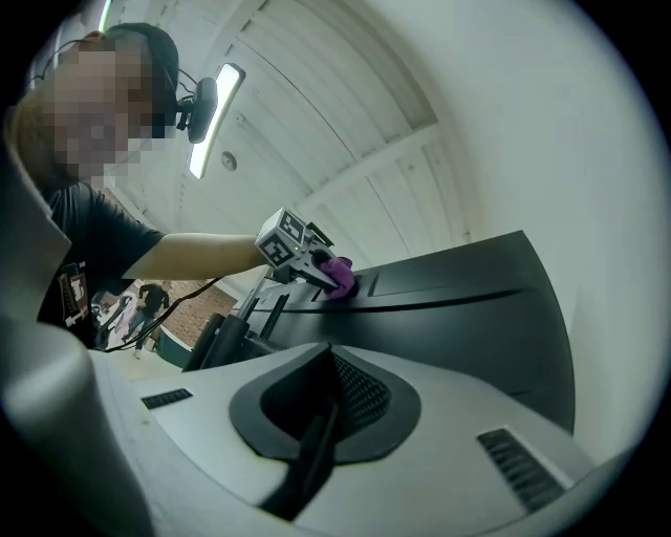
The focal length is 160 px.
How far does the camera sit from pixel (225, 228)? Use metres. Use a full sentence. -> The distance from the camera to pixel (225, 228) is 2.396 metres.
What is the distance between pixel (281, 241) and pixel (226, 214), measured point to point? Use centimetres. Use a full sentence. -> The 3D distance between pixel (281, 241) and pixel (226, 214) comes to 253.0 centimetres.
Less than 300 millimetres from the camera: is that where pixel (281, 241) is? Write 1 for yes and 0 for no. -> 1
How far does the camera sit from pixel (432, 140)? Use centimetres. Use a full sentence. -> The depth of pixel (432, 140) is 87.1 centimetres.
